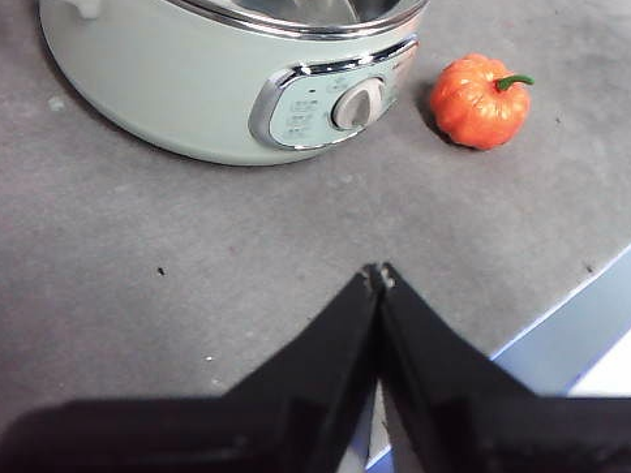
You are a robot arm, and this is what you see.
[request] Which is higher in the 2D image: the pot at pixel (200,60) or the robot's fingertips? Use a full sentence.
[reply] The pot at pixel (200,60) is higher in the 2D image.
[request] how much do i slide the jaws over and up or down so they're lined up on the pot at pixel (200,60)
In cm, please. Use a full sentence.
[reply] To line the gripper up with the pot at pixel (200,60), it should move 9.4 cm to the left and 1.3 cm up.
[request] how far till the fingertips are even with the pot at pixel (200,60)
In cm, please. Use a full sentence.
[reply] Along the gripper's pointing direction, the pot at pixel (200,60) lies ahead of the fingertips by 19.9 cm.
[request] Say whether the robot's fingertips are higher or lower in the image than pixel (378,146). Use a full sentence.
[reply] The robot's fingertips are lower in the image.
